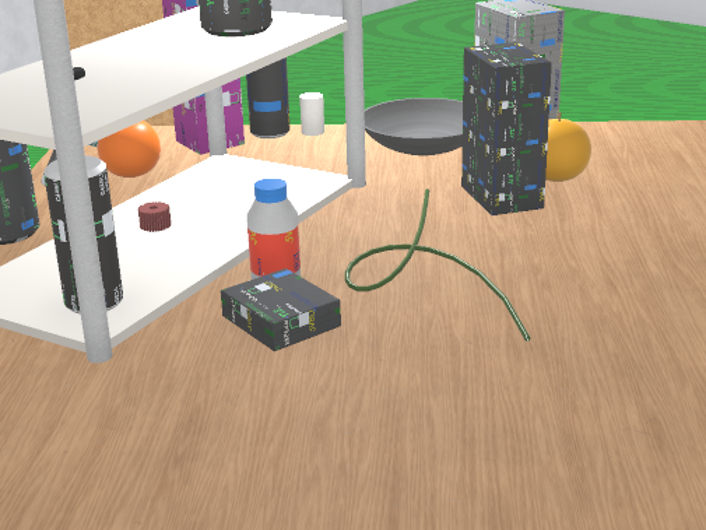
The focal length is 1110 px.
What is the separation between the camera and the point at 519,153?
1173 millimetres

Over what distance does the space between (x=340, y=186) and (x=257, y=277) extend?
0.250 meters

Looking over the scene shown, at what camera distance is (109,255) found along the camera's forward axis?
0.977 meters

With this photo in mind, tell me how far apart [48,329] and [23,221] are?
22.8 centimetres

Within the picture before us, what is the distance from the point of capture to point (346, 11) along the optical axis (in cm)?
119.7

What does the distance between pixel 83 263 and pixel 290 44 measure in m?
0.349

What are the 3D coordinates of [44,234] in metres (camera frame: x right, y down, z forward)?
(-0.329, -0.033, 1.184)

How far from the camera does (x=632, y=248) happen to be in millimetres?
1112

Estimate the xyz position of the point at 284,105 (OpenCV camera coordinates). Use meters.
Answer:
(-0.088, -0.206, 1.438)

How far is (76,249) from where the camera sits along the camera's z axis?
888 millimetres

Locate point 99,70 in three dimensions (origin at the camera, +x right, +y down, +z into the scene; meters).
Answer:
(-0.238, -0.182, 1.044)

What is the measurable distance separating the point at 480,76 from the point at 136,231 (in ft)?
1.295

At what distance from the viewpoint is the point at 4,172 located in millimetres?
1127

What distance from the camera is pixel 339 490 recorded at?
2.509 feet

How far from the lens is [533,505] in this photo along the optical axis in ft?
2.441

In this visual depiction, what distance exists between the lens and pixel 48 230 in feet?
3.916

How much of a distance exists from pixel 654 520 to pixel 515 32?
741 mm
